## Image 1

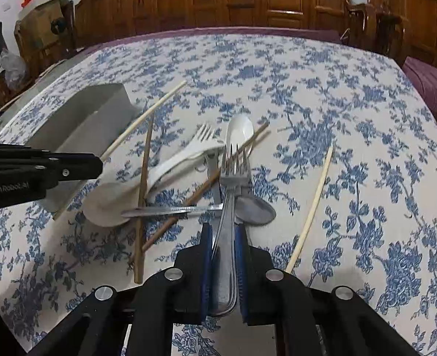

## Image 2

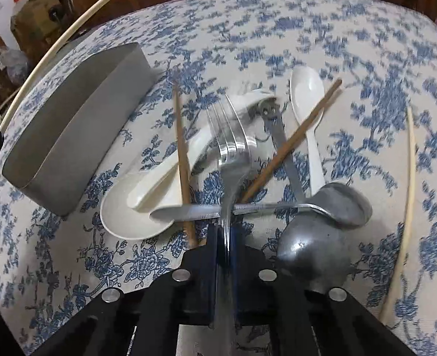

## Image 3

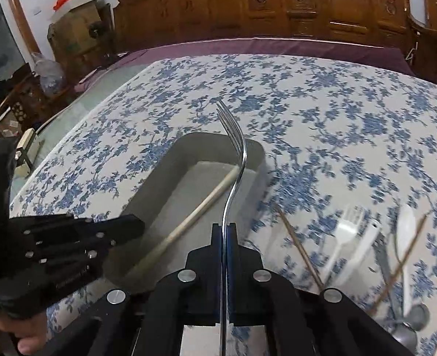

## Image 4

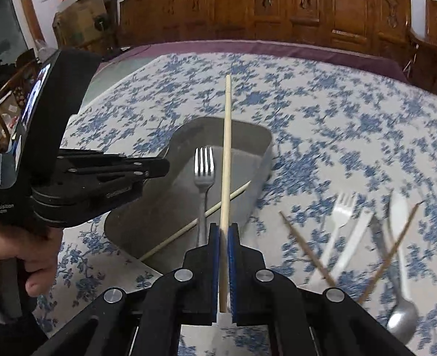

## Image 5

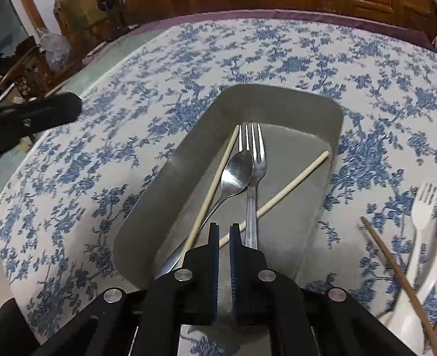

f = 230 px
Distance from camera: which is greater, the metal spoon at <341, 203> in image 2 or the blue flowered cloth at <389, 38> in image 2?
Of the metal spoon at <341, 203> in image 2 and the blue flowered cloth at <389, 38> in image 2, the more remote from the camera is the blue flowered cloth.

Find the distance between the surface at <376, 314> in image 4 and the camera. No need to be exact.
Measured from the camera, the surface at <376, 314> in image 4 is 150 millimeters away.

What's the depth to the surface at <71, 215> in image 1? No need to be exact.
From where the picture was taken, the surface at <71, 215> in image 1 is about 221 millimeters away.

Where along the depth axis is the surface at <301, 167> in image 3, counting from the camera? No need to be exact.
The camera is separated from the surface at <301, 167> in image 3 by 285 millimeters.

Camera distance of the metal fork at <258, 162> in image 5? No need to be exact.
The distance from the camera to the metal fork at <258, 162> in image 5 is 216 millimeters.

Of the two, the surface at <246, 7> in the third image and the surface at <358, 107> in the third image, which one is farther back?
Between the surface at <246, 7> in the third image and the surface at <358, 107> in the third image, the object deeper in the scene is the surface at <246, 7> in the third image.

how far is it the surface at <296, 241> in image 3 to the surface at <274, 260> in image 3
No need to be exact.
The vector from the surface at <296, 241> in image 3 to the surface at <274, 260> in image 3 has a length of 31 millimeters.

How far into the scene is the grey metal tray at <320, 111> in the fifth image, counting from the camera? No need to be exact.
The grey metal tray at <320, 111> in the fifth image has a depth from the camera of 195 millimeters.

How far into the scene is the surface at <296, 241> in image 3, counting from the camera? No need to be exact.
The surface at <296, 241> in image 3 lies at roughly 223 millimeters from the camera.

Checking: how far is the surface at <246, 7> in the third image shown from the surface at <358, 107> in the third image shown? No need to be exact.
Measured point to point, the surface at <246, 7> in the third image shown and the surface at <358, 107> in the third image shown are 1069 millimeters apart.

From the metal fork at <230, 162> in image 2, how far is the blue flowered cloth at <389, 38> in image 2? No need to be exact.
distance from the metal fork at <230, 162> in image 2 to the blue flowered cloth at <389, 38> in image 2 is roughly 335 millimeters

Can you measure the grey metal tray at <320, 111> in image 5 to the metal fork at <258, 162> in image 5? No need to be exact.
The distance separating the grey metal tray at <320, 111> in image 5 and the metal fork at <258, 162> in image 5 is roughly 80 millimeters.

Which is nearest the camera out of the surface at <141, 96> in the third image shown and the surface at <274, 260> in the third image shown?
Of the two, the surface at <141, 96> in the third image shown and the surface at <274, 260> in the third image shown, the one nearest the camera is the surface at <274, 260> in the third image shown.

